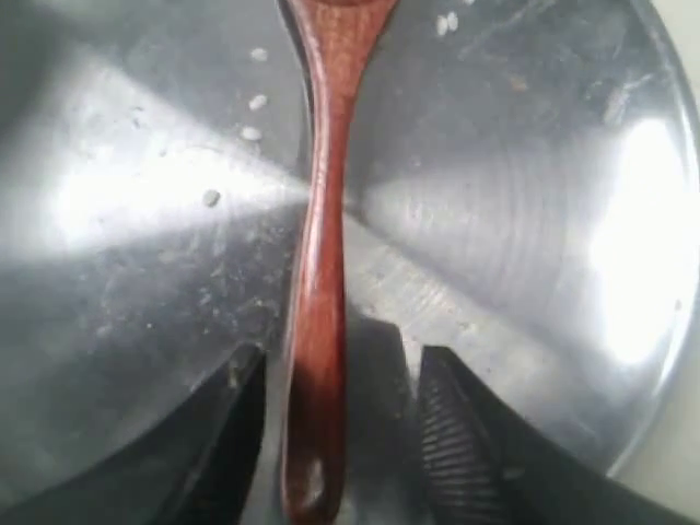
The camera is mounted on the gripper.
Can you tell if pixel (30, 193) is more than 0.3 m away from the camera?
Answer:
nope
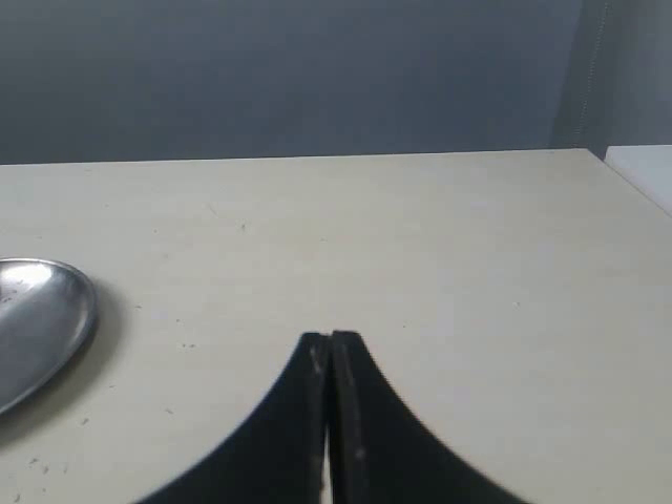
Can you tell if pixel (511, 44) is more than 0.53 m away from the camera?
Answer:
yep
